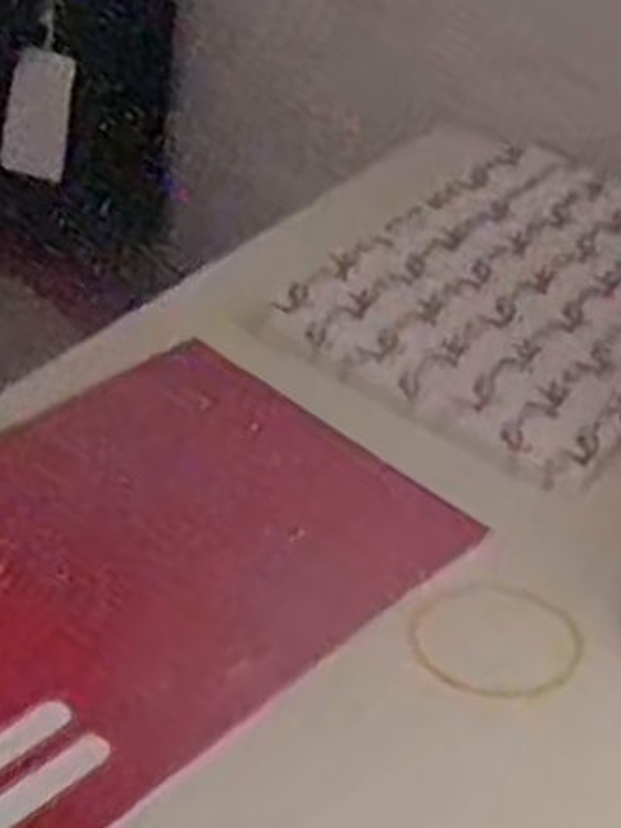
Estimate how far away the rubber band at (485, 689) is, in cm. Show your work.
Endpoints: (408, 619), (580, 662)
Physical size ≈ 6.5 cm
Apparent size = √((580 − 408)² + (662 − 619)²) = 177 px
Focal length ≈ 1380 px
Depth = focal length × physical size ÷ apparent size = 1380 × 6.5 ÷ 177 = 50.7 cm
